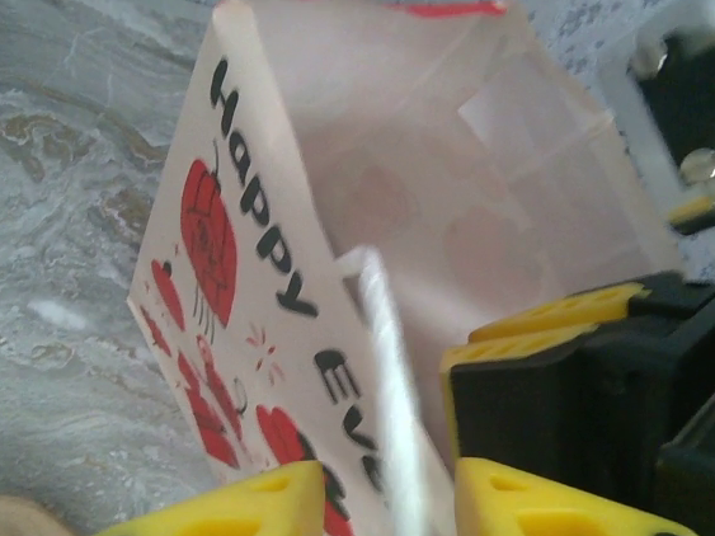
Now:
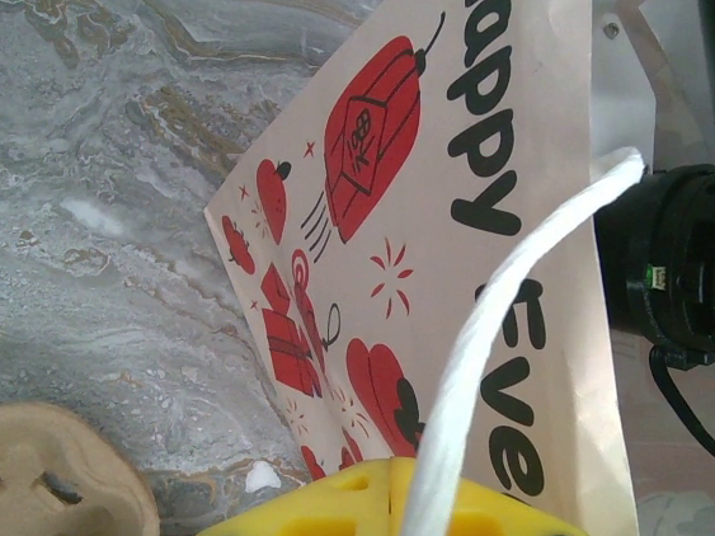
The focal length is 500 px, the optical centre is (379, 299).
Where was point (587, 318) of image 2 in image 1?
moved
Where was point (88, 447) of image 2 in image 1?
[48, 534]
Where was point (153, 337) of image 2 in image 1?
[115, 420]
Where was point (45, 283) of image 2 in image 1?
[13, 379]
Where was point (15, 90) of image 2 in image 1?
out of view
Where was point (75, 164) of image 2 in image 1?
[41, 267]
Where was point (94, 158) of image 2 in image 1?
[59, 260]
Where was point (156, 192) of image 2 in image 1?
[117, 286]
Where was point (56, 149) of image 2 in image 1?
[23, 255]
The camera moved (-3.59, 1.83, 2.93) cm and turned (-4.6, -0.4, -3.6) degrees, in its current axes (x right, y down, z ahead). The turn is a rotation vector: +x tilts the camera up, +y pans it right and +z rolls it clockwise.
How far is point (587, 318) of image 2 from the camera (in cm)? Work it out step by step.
Match in image 1: it moved, so can't triangulate
Depth by eye ≈ 10.4 cm
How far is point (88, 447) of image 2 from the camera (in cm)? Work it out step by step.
Match in image 1: (48, 534)
Lens distortion: small
Without the rotation = (48, 534) rotated by (4.6, 0.4, 3.6) degrees = (51, 466)
Shift in x = 51 - 88 = -37 px
Pixels from centre = 51 - 379 = -328 px
Depth = (focal length × move right - pixels from centre × move ahead) / shift = (500 × (-3.59) - (-328) × 2.93) / (-37) = (-1795 - (-961.04)) / (-37) = -833.96 / (-37) = 22.5 cm
